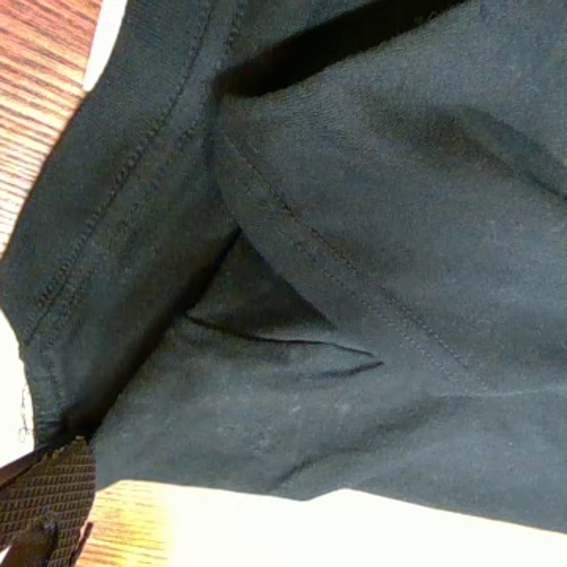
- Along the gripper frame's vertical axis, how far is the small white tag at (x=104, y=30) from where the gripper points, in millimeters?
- up by 74 millimeters
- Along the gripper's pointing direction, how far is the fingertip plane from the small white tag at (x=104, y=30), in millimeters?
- about 74 millimeters
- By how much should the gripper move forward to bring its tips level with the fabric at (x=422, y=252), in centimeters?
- about 8.7 centimeters
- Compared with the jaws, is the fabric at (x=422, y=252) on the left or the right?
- right
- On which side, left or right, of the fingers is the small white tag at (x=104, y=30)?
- left
